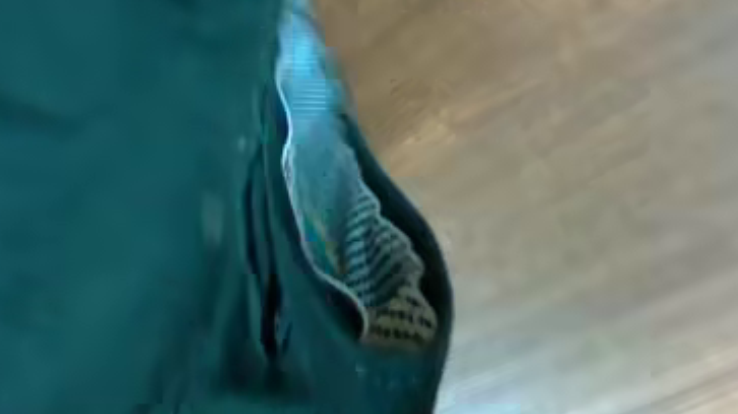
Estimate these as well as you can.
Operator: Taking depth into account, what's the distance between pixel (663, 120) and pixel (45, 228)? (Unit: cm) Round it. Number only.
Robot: 28
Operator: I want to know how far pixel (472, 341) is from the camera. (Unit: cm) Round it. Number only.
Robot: 27
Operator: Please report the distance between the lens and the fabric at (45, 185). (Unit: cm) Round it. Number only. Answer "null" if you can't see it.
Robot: 32
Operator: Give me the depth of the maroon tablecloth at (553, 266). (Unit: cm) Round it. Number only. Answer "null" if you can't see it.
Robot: null
